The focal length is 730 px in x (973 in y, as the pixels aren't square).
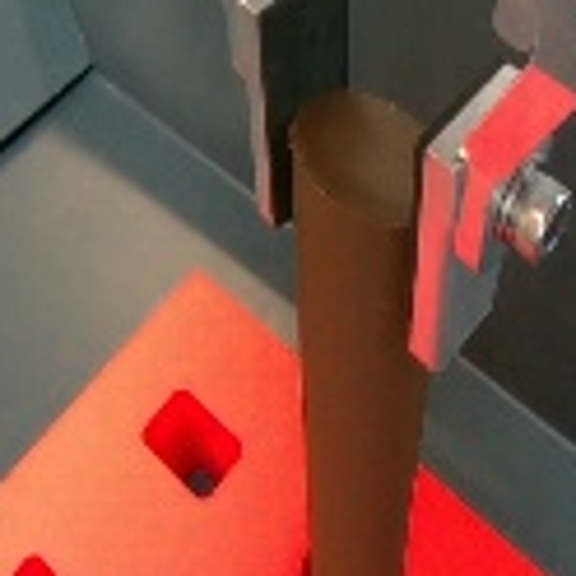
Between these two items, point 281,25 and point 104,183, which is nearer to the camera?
point 281,25

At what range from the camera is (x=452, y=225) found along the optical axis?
0.383 feet

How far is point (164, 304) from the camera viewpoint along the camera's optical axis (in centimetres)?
31.0

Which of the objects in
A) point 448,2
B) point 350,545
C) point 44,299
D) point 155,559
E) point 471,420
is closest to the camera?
point 350,545

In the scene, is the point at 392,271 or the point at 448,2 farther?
the point at 448,2

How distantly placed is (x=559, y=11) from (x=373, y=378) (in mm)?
71

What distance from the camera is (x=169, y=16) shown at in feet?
1.31

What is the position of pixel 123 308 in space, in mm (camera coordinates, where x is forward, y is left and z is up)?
(373, 83, -9)

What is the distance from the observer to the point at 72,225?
0.40 meters

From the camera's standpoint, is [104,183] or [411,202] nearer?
[411,202]

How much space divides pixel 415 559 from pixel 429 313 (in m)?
0.14

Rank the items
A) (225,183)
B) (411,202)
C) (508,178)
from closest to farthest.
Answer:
(508,178) < (411,202) < (225,183)

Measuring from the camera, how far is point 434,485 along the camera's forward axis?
0.873 feet

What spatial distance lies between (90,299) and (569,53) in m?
0.31

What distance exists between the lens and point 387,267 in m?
0.14

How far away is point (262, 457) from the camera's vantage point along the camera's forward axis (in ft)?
0.90

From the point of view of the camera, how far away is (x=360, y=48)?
35.2 cm

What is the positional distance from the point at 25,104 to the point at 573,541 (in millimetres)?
346

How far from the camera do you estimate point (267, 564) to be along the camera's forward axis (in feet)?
0.83

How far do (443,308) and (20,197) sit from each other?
33.5 cm

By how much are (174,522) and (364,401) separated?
0.414ft

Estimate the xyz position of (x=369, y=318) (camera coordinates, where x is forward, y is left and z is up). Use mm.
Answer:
(144, -16, -5)

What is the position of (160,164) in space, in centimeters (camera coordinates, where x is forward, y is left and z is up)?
(42.2, 7.1, 5.1)
